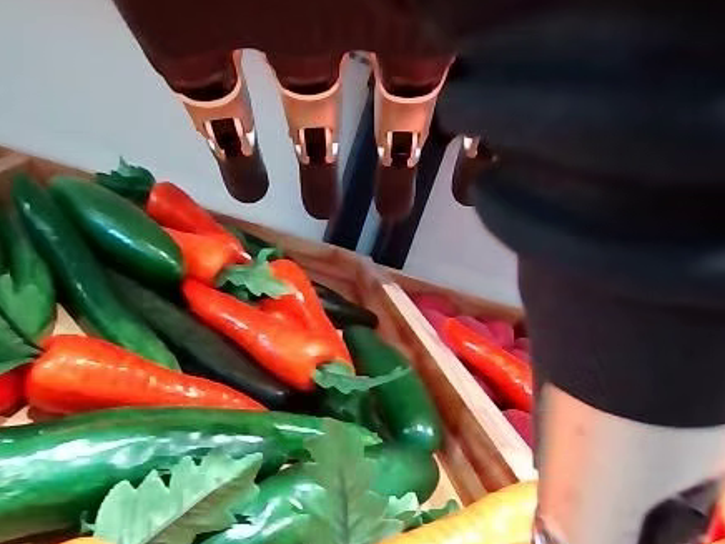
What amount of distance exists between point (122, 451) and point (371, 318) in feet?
0.865

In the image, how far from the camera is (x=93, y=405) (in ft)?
0.749

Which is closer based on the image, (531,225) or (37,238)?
(531,225)

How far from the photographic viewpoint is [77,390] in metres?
0.225

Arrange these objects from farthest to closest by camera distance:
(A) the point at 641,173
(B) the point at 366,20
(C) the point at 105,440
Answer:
(C) the point at 105,440, (B) the point at 366,20, (A) the point at 641,173

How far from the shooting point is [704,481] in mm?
64

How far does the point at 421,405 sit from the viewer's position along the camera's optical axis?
31.3cm

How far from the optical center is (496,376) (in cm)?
38.6

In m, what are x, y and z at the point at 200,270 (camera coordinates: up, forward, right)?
(0.000, 0.341, -0.109)

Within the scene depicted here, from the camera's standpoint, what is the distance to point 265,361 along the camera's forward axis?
28.7 cm

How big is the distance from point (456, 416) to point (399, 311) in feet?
0.431

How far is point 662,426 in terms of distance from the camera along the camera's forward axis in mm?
58

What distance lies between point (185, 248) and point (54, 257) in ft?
0.255

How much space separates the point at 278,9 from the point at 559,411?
69mm

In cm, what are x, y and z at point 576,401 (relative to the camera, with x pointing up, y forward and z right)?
(-1.8, 6.6, 2.9)

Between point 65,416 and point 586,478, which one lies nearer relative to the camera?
point 586,478

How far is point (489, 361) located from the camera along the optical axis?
1.293 feet

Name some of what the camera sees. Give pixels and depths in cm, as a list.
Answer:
- long cucumber [72,474]: 19.5 cm
